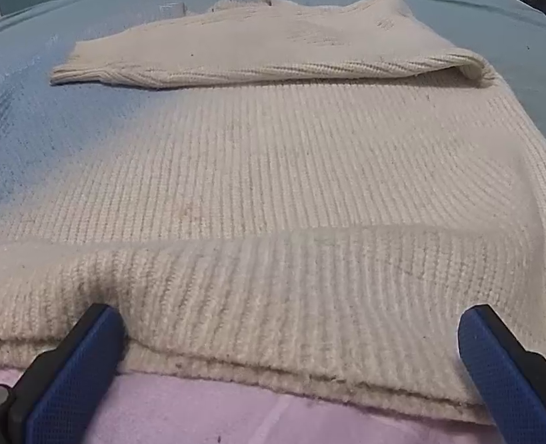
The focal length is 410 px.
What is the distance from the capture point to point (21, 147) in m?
0.235

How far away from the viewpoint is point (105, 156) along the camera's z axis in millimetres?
226

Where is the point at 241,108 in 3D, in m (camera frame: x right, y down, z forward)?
(-0.021, -0.074, 0.262)

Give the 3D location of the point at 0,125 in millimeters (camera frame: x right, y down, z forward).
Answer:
(-212, -71, 260)

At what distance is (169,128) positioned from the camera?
0.806 ft

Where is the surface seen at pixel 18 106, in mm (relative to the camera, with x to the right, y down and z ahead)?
(-210, -91, 280)

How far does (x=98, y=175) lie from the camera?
0.698ft

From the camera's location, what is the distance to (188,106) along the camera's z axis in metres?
0.266

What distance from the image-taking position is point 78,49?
35.6 cm

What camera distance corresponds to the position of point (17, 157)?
0.746ft

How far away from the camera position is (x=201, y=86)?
290 mm

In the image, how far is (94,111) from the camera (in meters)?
0.267
